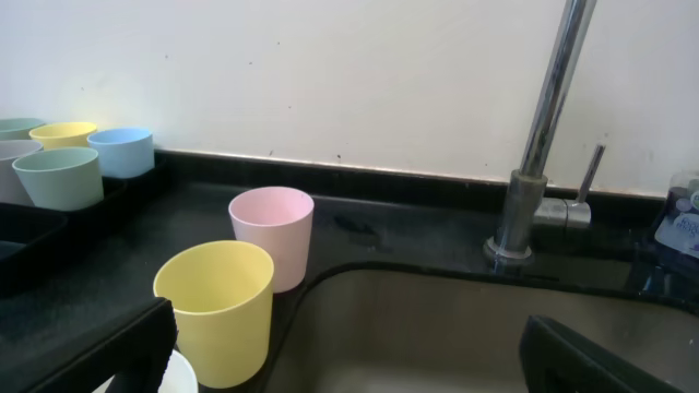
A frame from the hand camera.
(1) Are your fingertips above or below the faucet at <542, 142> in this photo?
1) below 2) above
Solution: 1
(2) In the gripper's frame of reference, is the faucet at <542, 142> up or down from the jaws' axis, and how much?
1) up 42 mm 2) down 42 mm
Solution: 2
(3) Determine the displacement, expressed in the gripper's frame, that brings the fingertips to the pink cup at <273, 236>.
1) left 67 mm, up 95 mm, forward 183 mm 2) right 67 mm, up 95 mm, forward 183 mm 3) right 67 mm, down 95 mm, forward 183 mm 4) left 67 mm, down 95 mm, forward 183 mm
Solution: 4
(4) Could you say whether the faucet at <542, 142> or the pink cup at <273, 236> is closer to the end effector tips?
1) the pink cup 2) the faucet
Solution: 1
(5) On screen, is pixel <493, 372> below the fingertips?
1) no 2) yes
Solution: 2
